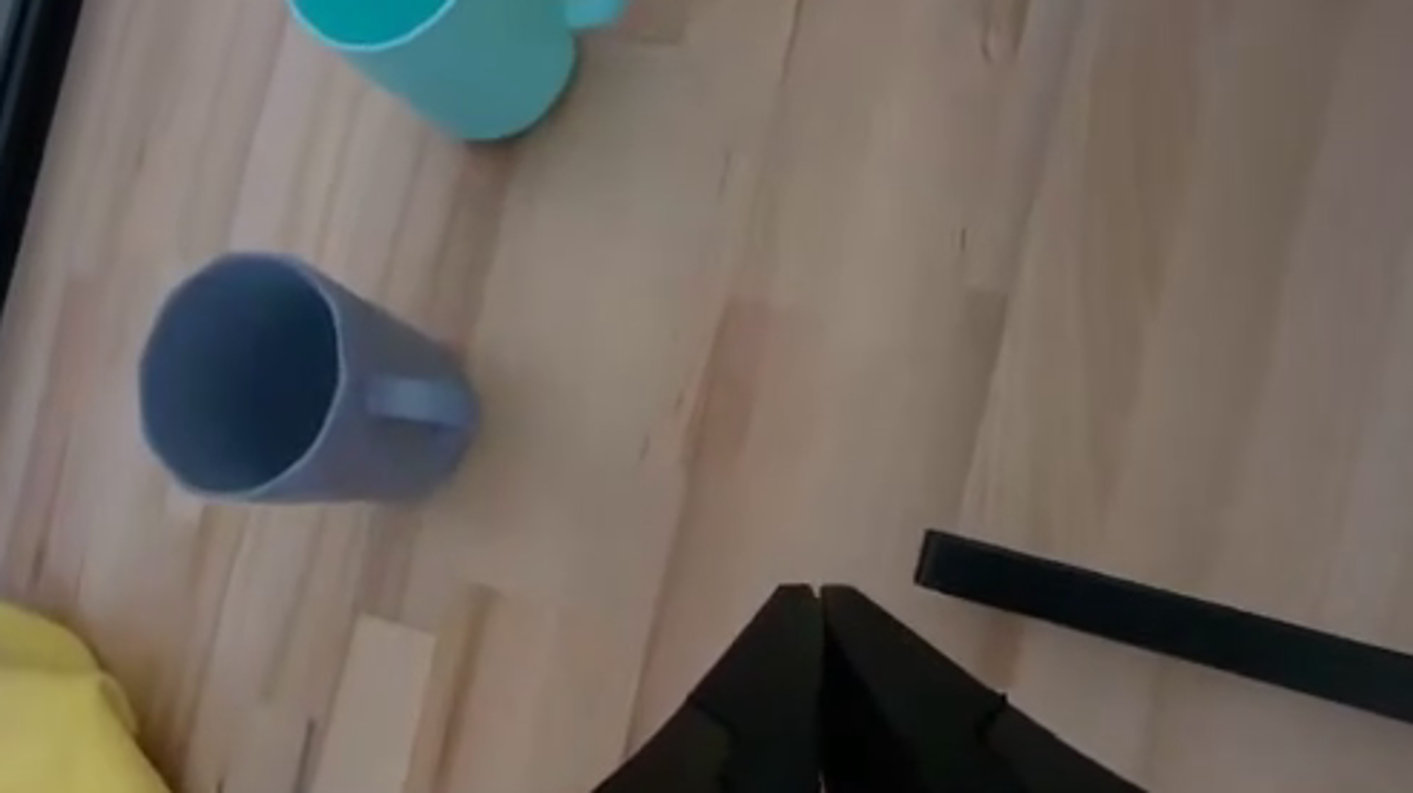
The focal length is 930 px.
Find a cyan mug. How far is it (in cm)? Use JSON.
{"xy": [455, 24], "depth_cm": 32.7}
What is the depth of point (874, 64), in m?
0.378
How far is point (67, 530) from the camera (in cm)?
45.5
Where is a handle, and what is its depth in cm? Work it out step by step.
Pixel: (423, 400)
Endpoints: (368, 397), (471, 405)
Apparent size = √((471 − 368)² + (405 − 397)²) = 103 px
Actual size ≈ 3.4 cm
Distance = focal length × actual size ÷ apparent size = 930 × 3.4 ÷ 103 = 30.7 cm
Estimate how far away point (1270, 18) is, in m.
0.307
